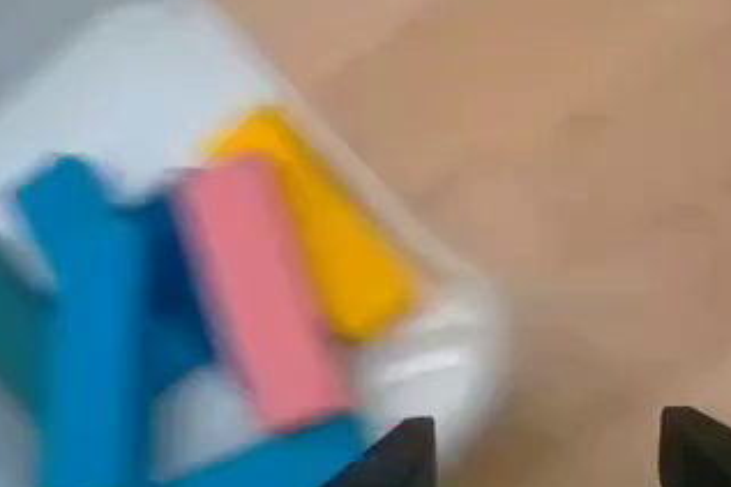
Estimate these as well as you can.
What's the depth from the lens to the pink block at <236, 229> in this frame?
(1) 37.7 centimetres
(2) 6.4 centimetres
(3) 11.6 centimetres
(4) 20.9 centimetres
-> 4
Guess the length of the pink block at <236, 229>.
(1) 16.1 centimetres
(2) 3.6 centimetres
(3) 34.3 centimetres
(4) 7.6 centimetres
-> 4
